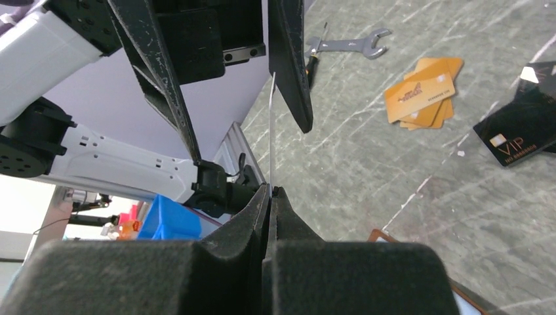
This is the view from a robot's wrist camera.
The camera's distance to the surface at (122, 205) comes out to 136.8 cm.
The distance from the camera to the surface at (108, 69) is 61.9 cm.
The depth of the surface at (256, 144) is 67.1 cm.
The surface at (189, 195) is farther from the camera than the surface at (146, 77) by 30.3 cm.
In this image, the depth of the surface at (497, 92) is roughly 28.8 cm.
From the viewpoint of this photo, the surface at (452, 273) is 27.2 cm away.
